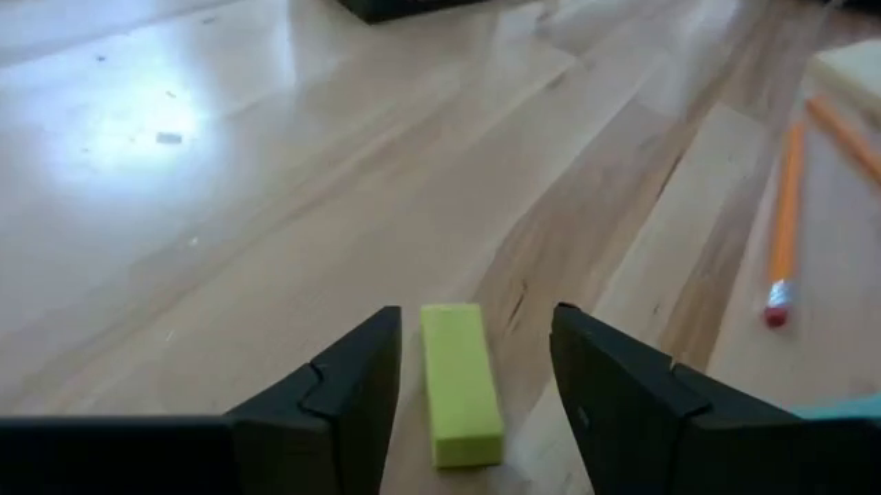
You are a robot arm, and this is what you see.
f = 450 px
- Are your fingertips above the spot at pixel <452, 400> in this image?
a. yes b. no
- a. yes
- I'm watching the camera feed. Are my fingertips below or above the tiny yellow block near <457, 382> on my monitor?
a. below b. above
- b. above
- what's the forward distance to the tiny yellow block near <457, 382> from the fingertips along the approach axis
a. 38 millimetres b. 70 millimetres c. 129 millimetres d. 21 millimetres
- d. 21 millimetres
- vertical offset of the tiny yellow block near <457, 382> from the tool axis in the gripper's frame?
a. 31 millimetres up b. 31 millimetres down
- b. 31 millimetres down
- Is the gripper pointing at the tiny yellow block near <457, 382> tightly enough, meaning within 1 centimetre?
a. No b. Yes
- a. No
